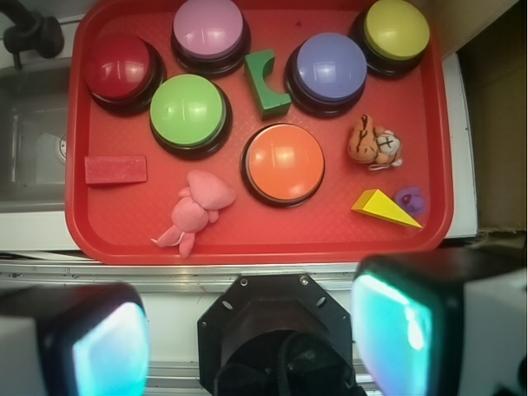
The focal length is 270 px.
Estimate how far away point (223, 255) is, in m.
0.276
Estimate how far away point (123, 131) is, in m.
0.290
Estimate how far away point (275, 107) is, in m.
0.268
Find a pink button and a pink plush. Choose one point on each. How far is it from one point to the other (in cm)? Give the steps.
Pink button: at (208, 25), depth: about 26.6 cm
Pink plush: at (206, 195), depth: about 25.8 cm
Gap in the image plane: about 17.3 cm
Depth gap = 26.6 - 25.8 = 0.8 cm
Total distance = sqrt(gap in the image plane^2 + depth gap^2) = sqrt(17.3^2 + 0.8^2) = 17.3 cm
